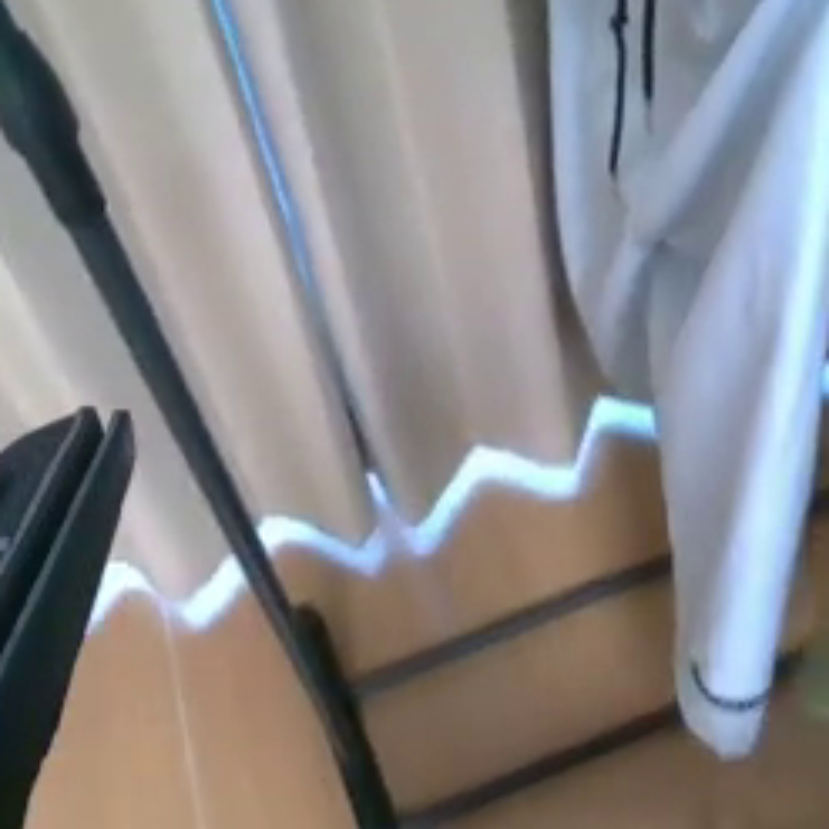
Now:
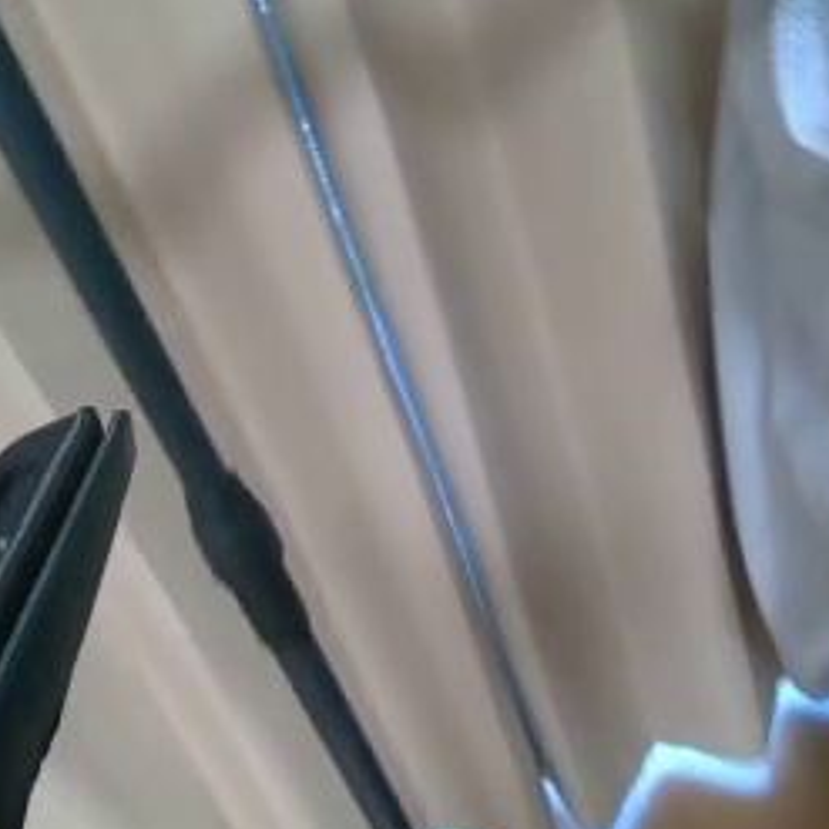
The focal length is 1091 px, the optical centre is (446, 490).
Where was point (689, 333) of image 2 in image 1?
[515, 2]
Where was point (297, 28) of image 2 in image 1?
out of view
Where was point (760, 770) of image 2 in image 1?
[568, 473]
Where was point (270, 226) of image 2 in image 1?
out of view
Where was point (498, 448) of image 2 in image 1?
[324, 109]
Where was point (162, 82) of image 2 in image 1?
out of view
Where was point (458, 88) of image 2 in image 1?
out of view
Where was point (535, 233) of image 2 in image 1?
out of view
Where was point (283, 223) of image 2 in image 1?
out of view
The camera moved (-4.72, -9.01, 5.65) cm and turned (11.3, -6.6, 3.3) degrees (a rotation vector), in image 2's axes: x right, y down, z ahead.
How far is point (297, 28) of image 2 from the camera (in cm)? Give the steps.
Match in image 1: out of view, so can't triangulate
Depth ≈ 58.2 cm
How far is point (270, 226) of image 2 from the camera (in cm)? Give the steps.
Match in image 1: out of view, so can't triangulate
Depth ≈ 66.1 cm
